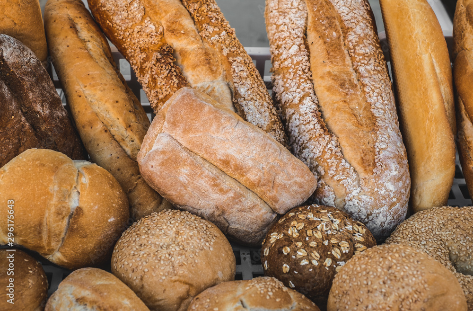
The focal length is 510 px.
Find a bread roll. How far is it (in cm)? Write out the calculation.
Position in the image: (222, 167)
Edge pixels: (151, 126), (291, 207)
Span in the image = sqrt((291 - 151)**2 + (207 - 126)**2) = 162 px
Physical span ~ 13.0 cm
Distance from the camera = focal length * physical span / span in the image = 510 * 13.0 / 162 = 40.9 cm
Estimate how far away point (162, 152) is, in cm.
40.1
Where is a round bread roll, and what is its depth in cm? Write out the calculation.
Position in the image: (312, 248)
Edge pixels: (265, 271), (363, 224)
Span in the image = sqrt((363 - 265)**2 + (271 - 224)**2) = 109 px
Physical span ~ 8.5 cm
Distance from the camera = focal length * physical span / span in the image = 510 * 8.5 / 109 = 39.8 cm
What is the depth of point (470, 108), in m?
0.462
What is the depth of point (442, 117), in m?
0.458
